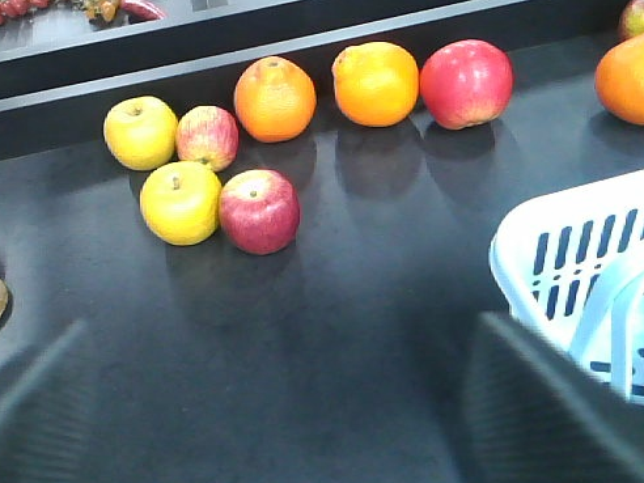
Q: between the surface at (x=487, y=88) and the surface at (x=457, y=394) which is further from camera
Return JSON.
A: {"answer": "surface at (x=487, y=88)"}
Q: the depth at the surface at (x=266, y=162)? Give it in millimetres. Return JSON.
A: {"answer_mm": 712}
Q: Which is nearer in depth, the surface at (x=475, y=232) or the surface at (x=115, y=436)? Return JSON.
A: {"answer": "surface at (x=115, y=436)"}
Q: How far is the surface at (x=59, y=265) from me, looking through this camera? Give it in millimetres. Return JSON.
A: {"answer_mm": 640}
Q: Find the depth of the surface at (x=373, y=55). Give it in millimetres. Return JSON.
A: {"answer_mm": 674}
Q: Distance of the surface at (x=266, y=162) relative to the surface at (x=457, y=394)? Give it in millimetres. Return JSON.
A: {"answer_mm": 330}
